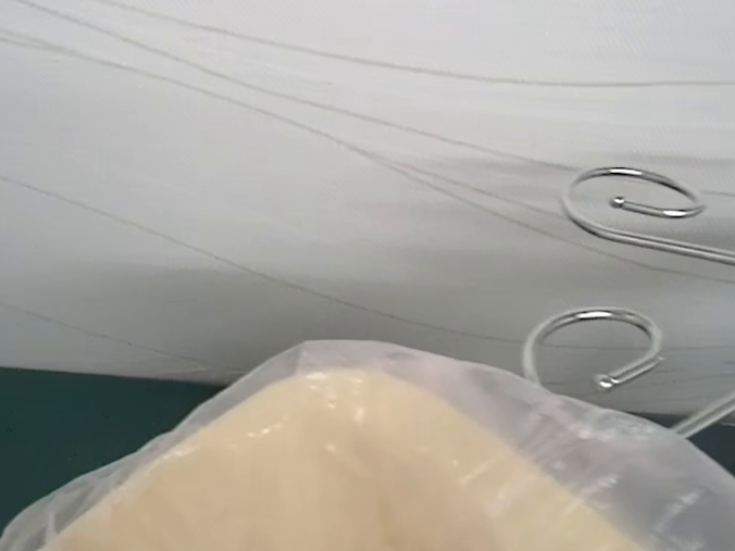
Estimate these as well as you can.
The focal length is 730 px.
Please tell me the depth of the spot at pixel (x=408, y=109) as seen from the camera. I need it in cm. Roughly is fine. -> 45 centimetres.
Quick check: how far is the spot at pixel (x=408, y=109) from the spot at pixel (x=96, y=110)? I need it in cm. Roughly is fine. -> 19 centimetres.
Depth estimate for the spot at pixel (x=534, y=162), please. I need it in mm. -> 482 millimetres.
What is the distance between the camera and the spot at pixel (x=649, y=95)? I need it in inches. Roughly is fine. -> 18 inches.
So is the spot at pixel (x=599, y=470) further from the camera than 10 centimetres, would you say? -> Yes.
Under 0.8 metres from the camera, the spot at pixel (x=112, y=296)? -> Yes.
